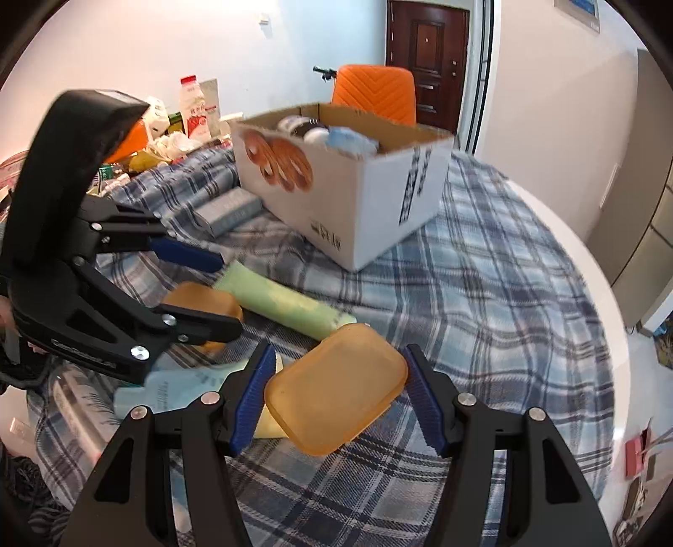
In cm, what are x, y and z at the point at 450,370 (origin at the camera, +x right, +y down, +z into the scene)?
(7.4, 5.7, 14.7)

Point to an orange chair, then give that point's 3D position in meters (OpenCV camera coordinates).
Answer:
(374, 93), at (0.178, -0.846, 0.931)

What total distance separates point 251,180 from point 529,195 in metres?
0.45

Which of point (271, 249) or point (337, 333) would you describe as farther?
point (271, 249)

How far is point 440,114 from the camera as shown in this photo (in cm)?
311.9

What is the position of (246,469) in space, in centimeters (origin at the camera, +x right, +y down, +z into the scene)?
(-4.7, 10.0, 10.5)

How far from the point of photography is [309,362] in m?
0.10

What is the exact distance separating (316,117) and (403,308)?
0.947 feet

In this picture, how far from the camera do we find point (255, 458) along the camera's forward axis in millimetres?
111

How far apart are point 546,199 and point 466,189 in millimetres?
1451

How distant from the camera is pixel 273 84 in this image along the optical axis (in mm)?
1205

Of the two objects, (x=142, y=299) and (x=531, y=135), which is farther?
(x=531, y=135)

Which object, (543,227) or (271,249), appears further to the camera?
(543,227)

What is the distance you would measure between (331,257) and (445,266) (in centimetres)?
9.9

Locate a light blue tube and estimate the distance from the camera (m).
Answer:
(181,385), 0.119 m

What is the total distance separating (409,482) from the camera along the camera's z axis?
101mm

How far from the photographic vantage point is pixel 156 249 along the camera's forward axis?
0.496 ft

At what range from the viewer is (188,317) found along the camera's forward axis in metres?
0.12

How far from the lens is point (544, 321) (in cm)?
16.0
